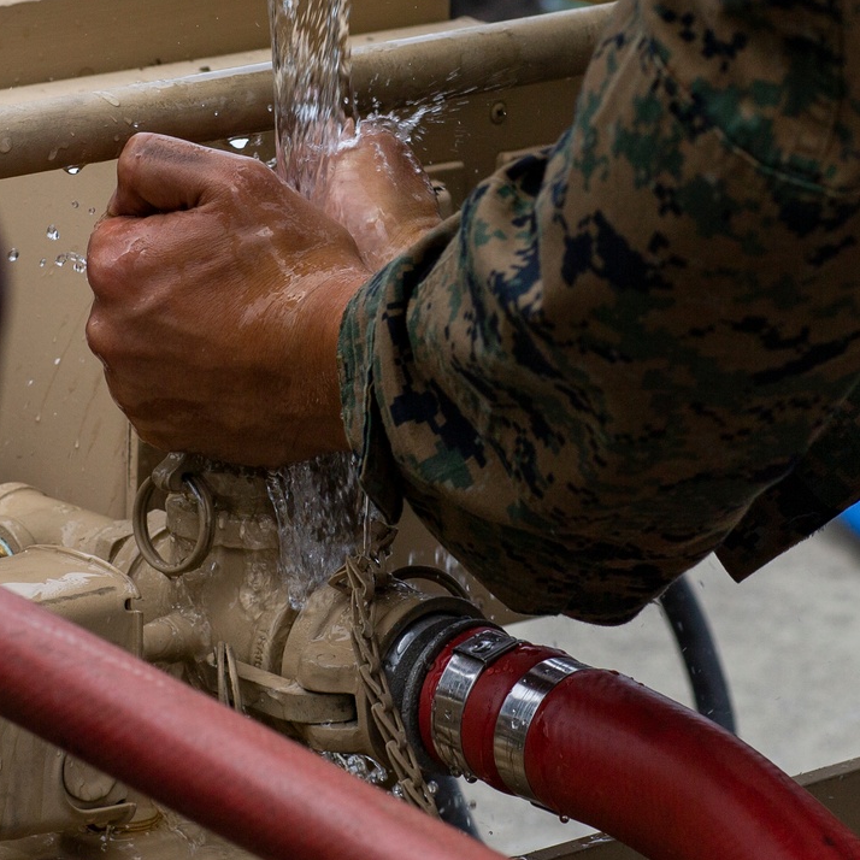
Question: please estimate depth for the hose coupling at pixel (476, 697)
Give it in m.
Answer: Approximately 1.38 m.

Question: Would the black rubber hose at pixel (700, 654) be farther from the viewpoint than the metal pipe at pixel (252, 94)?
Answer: Yes.

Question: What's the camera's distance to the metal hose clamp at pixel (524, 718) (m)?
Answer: Approximately 1.36 m.

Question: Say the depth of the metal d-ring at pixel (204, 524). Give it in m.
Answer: Approximately 1.50 m.

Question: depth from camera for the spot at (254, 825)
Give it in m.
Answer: Approximately 1.11 m.

